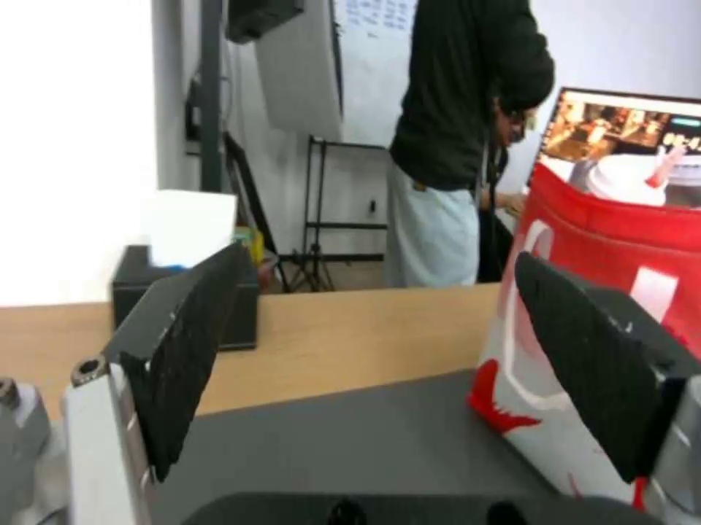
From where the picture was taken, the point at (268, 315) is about 26.2 in away.
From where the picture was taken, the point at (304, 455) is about 16.7 in away.
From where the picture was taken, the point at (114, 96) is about 21.8 in away.
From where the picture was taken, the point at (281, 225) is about 124.2 in away.
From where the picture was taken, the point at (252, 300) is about 21.7 in away.
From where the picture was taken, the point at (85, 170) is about 22.3 in away.
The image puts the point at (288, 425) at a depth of 18.0 in.
